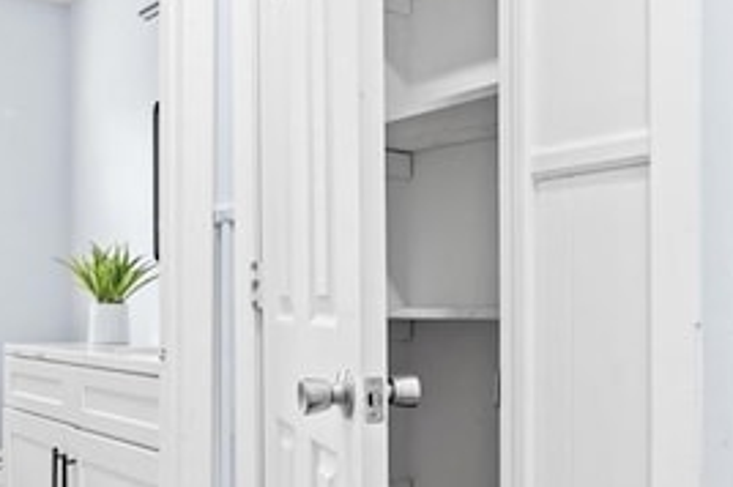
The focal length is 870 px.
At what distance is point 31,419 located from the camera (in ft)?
9.13

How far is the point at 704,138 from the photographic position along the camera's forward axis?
102 cm

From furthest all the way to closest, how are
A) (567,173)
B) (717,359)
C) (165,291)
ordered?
(165,291) → (567,173) → (717,359)

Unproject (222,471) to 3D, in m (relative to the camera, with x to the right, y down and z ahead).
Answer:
(-0.30, 0.48, 1.78)

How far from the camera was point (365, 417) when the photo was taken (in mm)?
1092

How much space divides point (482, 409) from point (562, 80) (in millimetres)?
908

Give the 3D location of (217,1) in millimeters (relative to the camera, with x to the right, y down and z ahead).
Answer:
(-309, -497, 1859)

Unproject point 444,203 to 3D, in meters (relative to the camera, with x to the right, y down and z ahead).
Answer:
(0.18, -0.08, 1.97)

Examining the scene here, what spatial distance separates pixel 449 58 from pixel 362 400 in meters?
0.96

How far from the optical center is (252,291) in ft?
5.64

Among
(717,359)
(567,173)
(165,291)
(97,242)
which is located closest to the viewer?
(717,359)

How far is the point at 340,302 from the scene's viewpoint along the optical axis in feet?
3.86

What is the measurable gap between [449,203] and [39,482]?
1671mm

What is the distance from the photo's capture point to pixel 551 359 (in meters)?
1.22

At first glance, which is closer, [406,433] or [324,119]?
[324,119]

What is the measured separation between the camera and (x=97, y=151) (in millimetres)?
3934

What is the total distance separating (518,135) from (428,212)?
0.75 meters

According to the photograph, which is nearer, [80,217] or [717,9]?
[717,9]

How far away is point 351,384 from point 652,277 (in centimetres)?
40

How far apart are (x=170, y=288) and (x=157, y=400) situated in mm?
369

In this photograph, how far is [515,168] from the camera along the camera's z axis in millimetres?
1260

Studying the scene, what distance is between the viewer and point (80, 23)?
4.09 metres

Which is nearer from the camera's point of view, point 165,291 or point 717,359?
point 717,359
